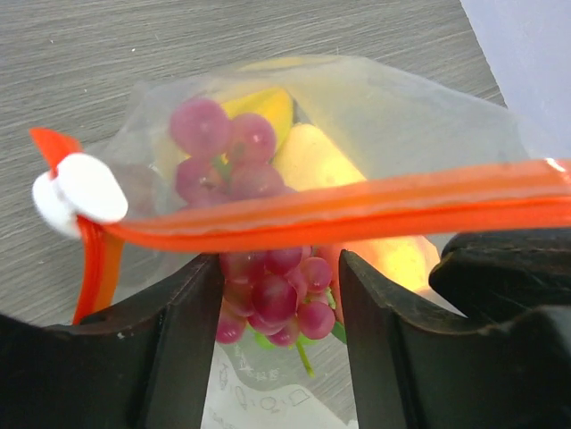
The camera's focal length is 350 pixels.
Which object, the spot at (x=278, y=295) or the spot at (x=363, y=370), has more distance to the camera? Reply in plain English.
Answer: The spot at (x=278, y=295) is further away.
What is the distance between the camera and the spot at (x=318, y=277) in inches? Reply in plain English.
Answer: Depth: 5.9 inches.
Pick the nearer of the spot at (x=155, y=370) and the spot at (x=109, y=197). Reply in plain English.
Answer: The spot at (x=155, y=370) is in front.
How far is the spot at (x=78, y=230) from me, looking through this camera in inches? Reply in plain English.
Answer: Its depth is about 4.6 inches.
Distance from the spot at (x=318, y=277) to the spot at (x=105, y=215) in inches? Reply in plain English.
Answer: ~3.4 inches
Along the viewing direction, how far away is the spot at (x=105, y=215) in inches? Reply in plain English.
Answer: 4.4 inches, roughly.
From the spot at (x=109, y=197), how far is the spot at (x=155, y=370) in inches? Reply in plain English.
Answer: Around 2.6 inches.
